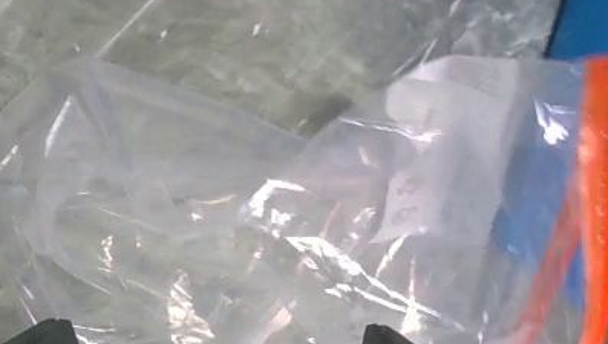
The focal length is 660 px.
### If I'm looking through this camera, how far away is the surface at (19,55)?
184mm.

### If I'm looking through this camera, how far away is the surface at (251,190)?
265mm.

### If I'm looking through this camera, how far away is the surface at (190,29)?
220mm.

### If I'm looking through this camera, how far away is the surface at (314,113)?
274mm.

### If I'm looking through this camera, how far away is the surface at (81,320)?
228mm.

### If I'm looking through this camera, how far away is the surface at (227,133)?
246mm.

